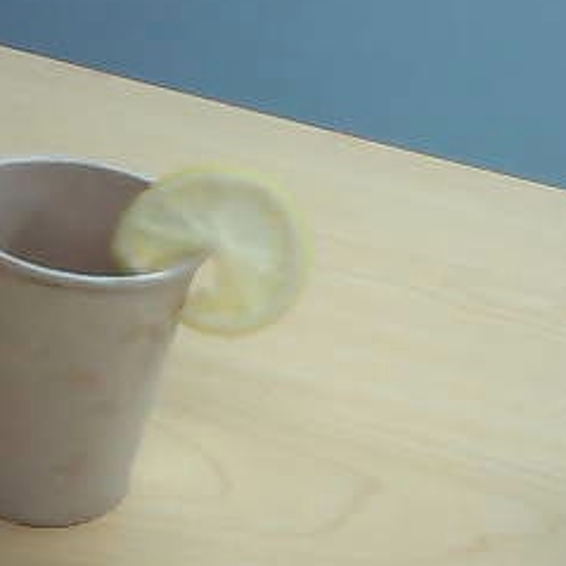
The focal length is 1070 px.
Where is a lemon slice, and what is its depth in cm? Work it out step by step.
Position in the image: (221, 216)
Opposite edges: (153, 185), (288, 309)
Apparent span = √((288 - 153)² + (309 - 185)²) = 183 px
Actual span ≈ 5.2 cm
Depth = focal length × actual span / apparent span = 1070 × 5.2 / 183 = 30.4 cm
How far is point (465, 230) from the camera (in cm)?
62.4
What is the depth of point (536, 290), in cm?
57.5
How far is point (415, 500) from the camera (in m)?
0.387
